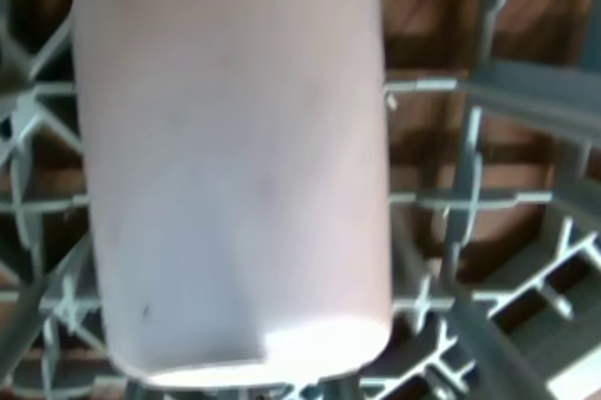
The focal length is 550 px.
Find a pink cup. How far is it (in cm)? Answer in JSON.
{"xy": [230, 164], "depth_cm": 9.3}
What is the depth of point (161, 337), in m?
0.10
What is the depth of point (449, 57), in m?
0.19
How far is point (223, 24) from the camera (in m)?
0.09
